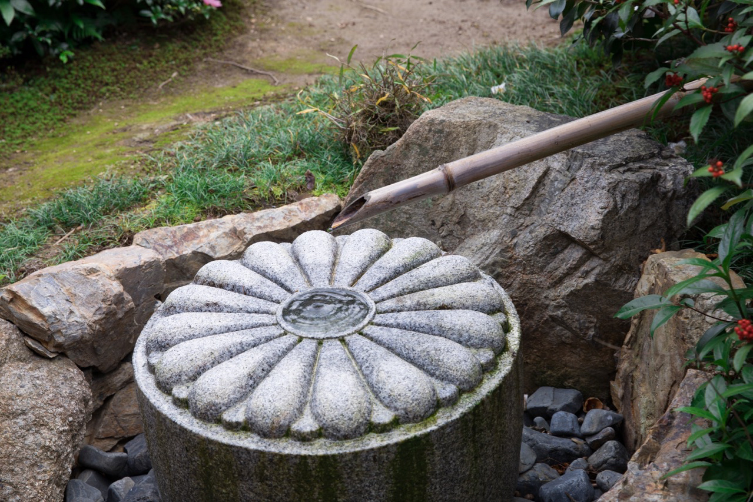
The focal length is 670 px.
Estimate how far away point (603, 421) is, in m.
3.301
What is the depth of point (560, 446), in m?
3.211
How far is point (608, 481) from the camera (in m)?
2.963
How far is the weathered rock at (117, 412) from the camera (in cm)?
354.1
